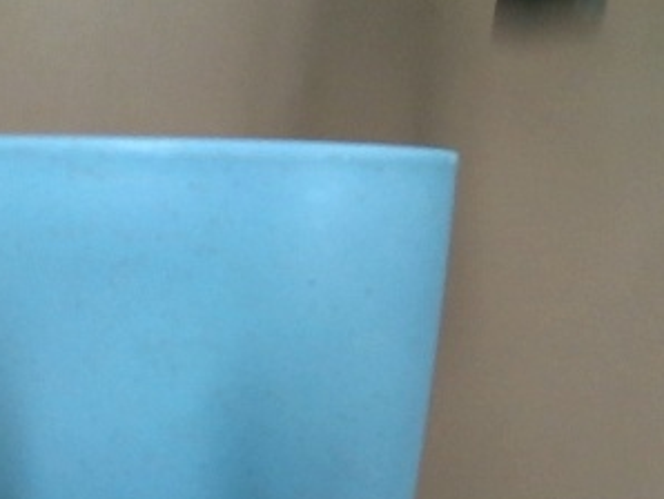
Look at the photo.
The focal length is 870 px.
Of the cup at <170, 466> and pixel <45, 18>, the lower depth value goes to the cup at <170, 466>.
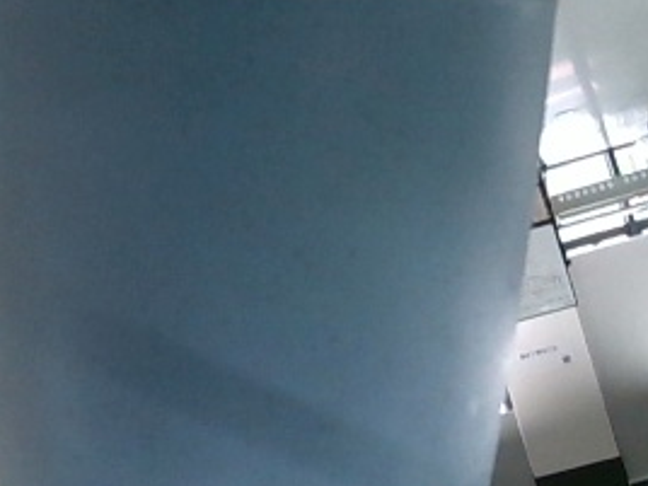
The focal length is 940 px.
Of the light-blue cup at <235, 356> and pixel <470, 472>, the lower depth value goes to the light-blue cup at <235, 356>.
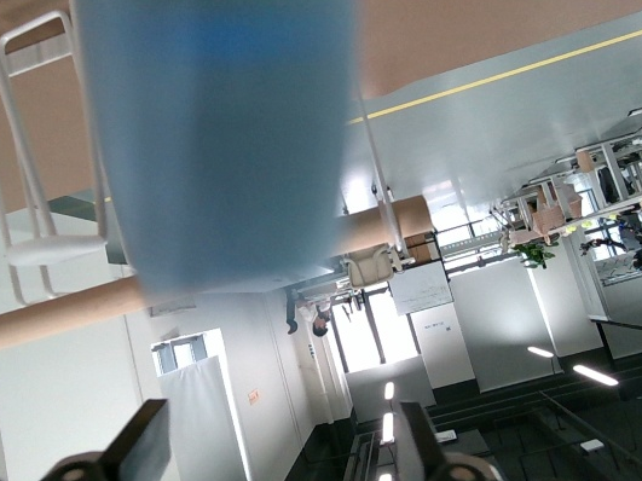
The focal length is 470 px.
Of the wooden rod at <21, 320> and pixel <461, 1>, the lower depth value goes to the wooden rod at <21, 320>.
